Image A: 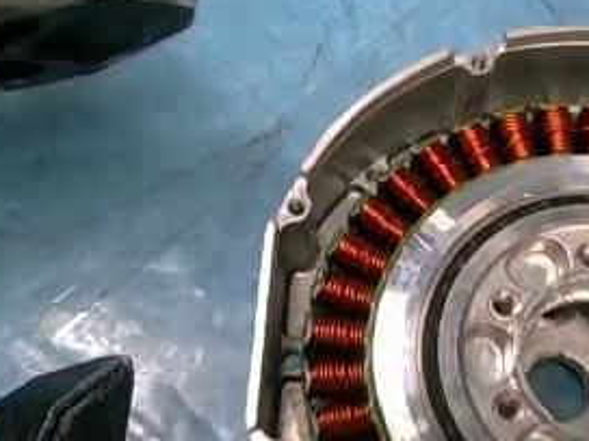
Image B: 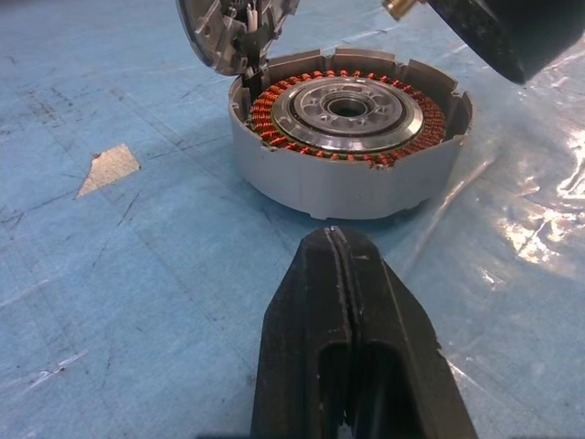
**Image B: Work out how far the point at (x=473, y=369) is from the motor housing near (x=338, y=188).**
~6.6cm

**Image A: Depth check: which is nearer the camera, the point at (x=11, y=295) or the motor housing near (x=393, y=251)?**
the motor housing near (x=393, y=251)

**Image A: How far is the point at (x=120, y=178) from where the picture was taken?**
~16.0cm

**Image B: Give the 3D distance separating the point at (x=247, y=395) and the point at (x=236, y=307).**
~2.7cm

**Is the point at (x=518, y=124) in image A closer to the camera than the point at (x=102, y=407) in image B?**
nope

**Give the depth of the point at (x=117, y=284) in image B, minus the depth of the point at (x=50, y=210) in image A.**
-4.0cm

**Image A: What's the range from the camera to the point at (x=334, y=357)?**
~12.0cm

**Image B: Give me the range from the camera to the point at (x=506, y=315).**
~11.0cm

